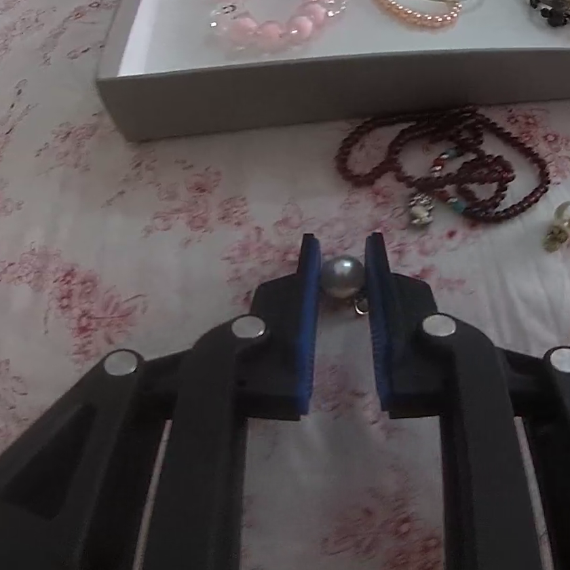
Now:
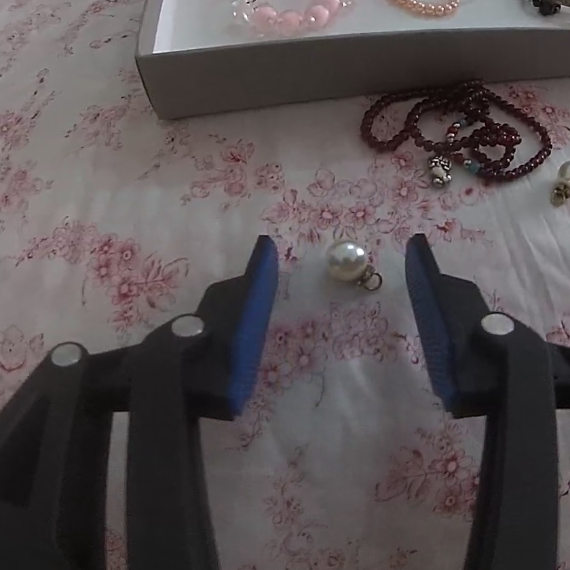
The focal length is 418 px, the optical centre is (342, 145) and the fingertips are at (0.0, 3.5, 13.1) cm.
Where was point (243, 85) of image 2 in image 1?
[210, 109]
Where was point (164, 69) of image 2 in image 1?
[126, 90]
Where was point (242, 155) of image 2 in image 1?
[208, 184]
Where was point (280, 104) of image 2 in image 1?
[252, 128]
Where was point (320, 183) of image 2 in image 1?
[287, 220]
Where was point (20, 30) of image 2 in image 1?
[4, 35]
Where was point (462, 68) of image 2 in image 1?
[457, 87]
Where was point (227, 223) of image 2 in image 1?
[187, 260]
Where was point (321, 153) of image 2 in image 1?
[291, 186]
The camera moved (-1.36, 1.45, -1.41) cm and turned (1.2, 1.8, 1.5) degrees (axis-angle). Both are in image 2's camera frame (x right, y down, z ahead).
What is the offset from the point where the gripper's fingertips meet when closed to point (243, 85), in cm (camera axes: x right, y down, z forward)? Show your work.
In image 1: (210, 109)
Lens distortion: small
Corrected for the turn = (210, 109) rotated by (-1.2, -1.8, -1.5) degrees = (195, 121)
Shift in x = 195 − 243 = -48 px
Pixels from centre = 195 − 342 = -147 px
Depth = (focal length × move right − pixels from centre × move ahead) ÷ shift = (418 × (-1.36) − (-147) × (-1.41)) ÷ (-48) = (-568.48 − 207.27) ÷ (-48) = -775.75 ÷ (-48) = 16.2 cm
Right of the camera = (x − centre x) × depth ÷ focal length = (243 − 342) × 16.2 ÷ 418 = -3.8 cm
Down from the camera = (y − centre y) × depth ÷ focal length = (85 − 145) × 16.2 ÷ 418 = -2.3 cm
From the fingertips = (right, down, depth) − fingertips = (-3.8, -2.3, 16.2) − (0.0, 3.5, 13.1) = (-3.8, -5.8, 3.1) cm
Between the fingers? no
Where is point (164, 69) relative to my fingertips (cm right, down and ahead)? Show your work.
In image 1: (126, 90)
Lens distortion: too large to triangulate
Estimated depth ≈ 13.9 cm
Right of the camera ≈ -6.4 cm
Down from the camera ≈ -2.7 cm
From the fingertips = (right, down, depth) − fingertips = (-6.4, -2.7, 13.9) − (0.0, 3.5, 13.1) = (-6.4, -6.2, 0.8) cm
Between the fingers? no
